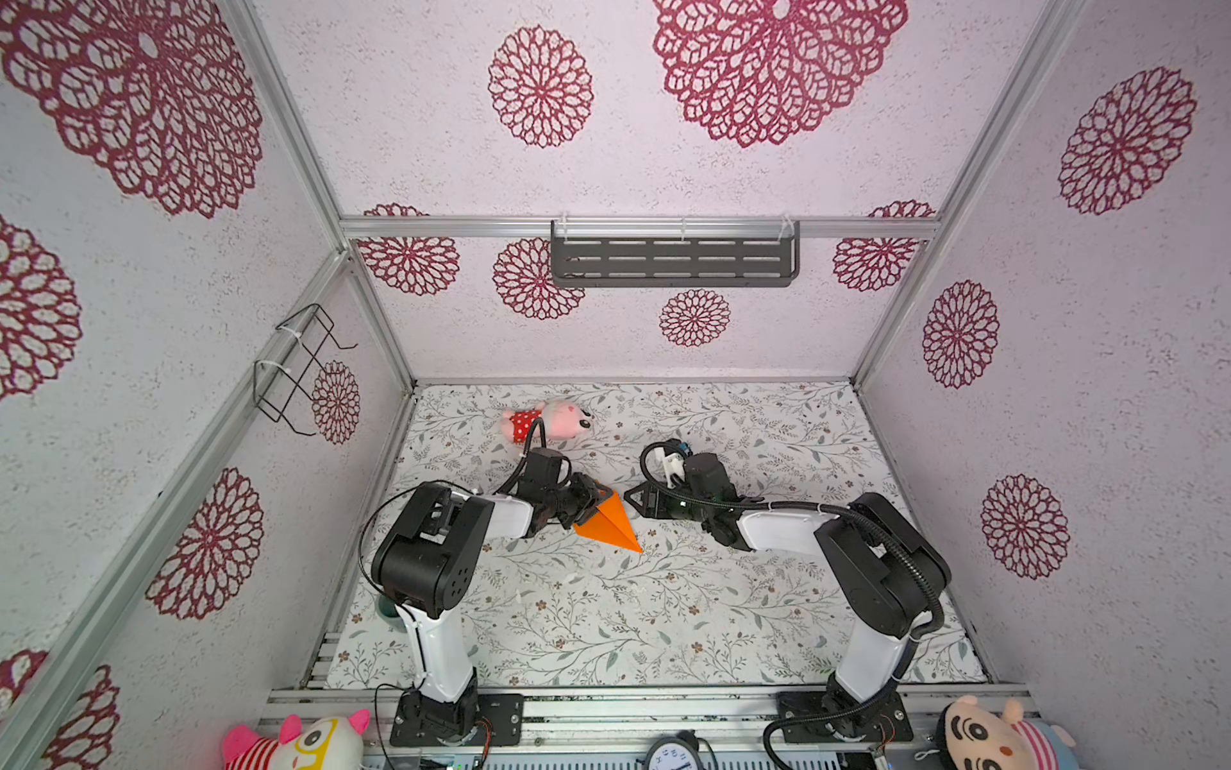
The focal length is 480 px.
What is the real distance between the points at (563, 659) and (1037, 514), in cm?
81.4
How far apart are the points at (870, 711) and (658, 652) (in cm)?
32.5
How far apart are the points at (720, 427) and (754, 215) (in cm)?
46.7
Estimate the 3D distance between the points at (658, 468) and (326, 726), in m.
0.728
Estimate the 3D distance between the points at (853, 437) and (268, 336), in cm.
119.6
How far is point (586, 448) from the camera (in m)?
1.107
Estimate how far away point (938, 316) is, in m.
0.997
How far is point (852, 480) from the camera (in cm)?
104.9
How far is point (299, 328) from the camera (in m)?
0.806
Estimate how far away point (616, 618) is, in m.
0.862
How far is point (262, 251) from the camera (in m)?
0.765
